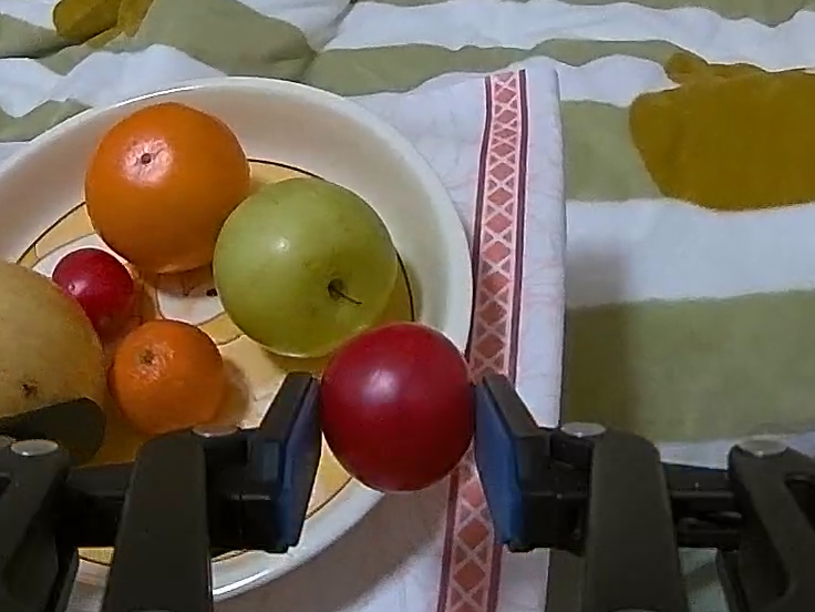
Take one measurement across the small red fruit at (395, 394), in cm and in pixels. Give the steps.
True size ≈ 2.9 cm
Edges: (392, 324), (401, 491)
Size in the image = sqrt((401 - 392)^2 + (491 - 324)^2) = 167 px
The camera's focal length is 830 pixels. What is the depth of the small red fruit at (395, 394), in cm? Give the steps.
Distance from the camera = focal length * true size / size in the image = 830 * 2.9 / 167 = 14.4 cm
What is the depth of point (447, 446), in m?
0.134
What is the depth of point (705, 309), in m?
0.393
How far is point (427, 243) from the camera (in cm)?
25.6
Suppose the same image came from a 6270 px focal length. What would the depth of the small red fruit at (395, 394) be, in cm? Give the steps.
Distance from the camera = focal length * true size / size in the image = 6270 * 2.9 / 167 = 108.9 cm
